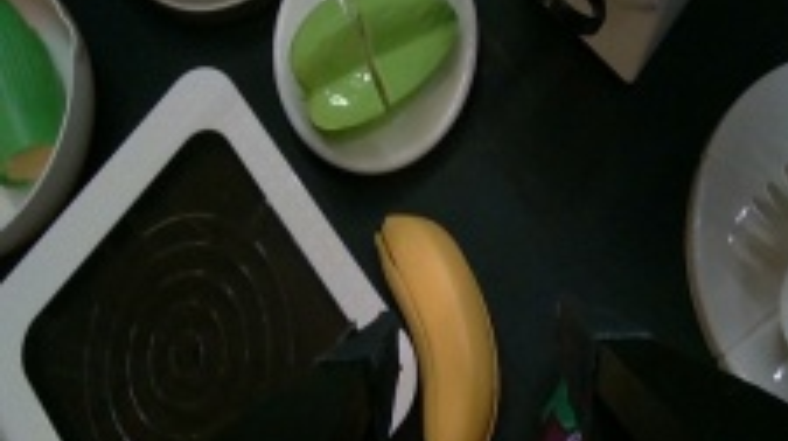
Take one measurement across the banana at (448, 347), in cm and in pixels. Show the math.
True size ≈ 3.2 cm
Edges: (417, 353), (493, 339)
Size in the image = sqrt((493 - 417)^2 + (353 - 339)^2) = 77 px
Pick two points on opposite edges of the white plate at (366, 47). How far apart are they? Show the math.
True size ≈ 9.8 cm
Edges: (274, 47), (474, 47)
Size in the image = 474 - 274 = 200 px
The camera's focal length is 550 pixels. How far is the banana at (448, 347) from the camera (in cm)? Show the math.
Depth = focal length * true size / size in the image = 550 * 3.2 / 77 = 22.9 cm
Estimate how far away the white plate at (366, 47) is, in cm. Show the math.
Depth = focal length * true size / size in the image = 550 * 9.8 / 200 = 26.9 cm
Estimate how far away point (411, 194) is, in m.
0.271
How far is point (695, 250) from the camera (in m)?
0.249
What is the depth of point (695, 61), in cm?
27.1
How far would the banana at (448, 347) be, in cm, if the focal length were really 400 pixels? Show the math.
Depth = focal length * true size / size in the image = 400 * 3.2 / 77 = 16.6 cm
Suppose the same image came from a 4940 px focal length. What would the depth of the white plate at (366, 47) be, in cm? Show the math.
Depth = focal length * true size / size in the image = 4940 * 9.8 / 200 = 242.1 cm
